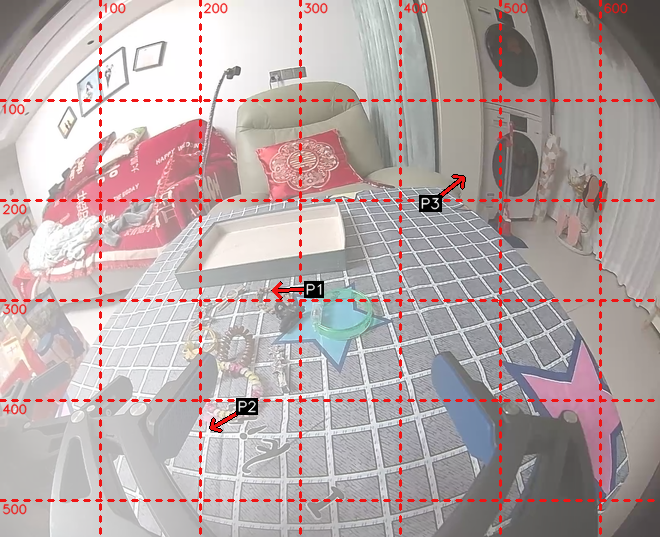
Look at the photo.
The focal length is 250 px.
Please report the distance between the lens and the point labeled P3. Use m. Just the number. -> 1.095
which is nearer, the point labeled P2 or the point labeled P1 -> point labeled P2
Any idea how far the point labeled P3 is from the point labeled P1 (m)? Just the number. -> 1.220
